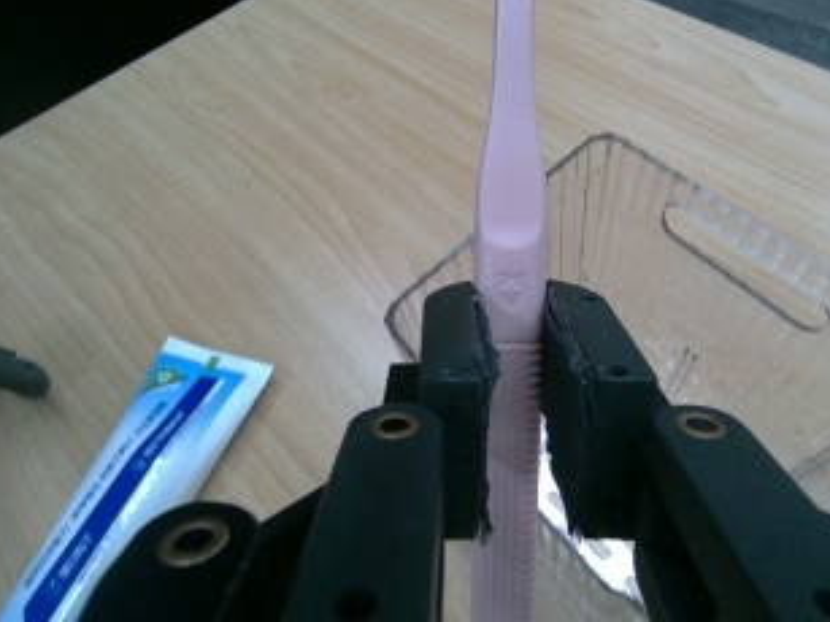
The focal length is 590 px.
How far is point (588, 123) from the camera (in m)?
0.348
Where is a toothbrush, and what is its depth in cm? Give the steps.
Location: (512, 182)
Endpoints: (482, 297), (544, 297)
Size in pixels = 544 - 482 = 62 px
Physical size ~ 1.0 cm
Depth = focal length * physical size / size in pixels = 590 * 1.0 / 62 = 9.5 cm
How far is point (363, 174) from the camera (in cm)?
34.4
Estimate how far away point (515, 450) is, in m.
0.104
